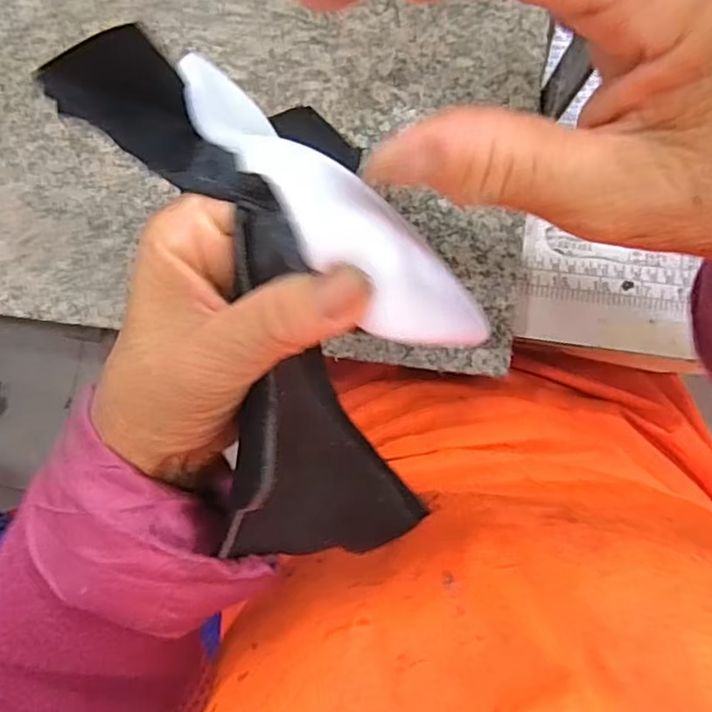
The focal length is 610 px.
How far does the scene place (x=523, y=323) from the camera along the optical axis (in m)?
0.411

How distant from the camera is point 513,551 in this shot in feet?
0.670

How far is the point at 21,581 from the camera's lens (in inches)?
8.57

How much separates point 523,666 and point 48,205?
38.5cm

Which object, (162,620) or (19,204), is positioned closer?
(162,620)

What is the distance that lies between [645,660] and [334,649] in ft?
0.287

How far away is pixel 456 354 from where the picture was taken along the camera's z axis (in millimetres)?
383

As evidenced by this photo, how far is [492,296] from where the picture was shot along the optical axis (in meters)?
0.382

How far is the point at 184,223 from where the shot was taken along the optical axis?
0.177m

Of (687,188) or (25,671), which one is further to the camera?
(25,671)

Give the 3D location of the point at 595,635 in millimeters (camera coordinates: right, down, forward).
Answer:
(65, 77, 181)

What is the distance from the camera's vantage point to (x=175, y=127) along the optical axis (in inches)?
7.48

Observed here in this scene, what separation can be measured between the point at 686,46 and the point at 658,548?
5.96 inches

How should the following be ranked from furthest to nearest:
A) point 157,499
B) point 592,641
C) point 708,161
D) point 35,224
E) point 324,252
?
point 35,224 → point 157,499 → point 592,641 → point 324,252 → point 708,161

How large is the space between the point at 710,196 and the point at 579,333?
280 mm

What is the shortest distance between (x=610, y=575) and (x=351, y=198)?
13.6 cm

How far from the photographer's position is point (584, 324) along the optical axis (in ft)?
1.333

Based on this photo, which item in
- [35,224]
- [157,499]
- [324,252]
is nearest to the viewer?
[324,252]

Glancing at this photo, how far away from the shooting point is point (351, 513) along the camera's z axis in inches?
9.47

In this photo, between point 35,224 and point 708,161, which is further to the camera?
point 35,224

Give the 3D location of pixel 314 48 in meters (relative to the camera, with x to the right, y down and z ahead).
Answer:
(-0.029, -0.203, 0.390)

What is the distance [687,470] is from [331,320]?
14.03 inches

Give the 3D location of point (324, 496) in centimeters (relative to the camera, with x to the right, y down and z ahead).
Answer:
(-1.3, 5.4, 23.9)
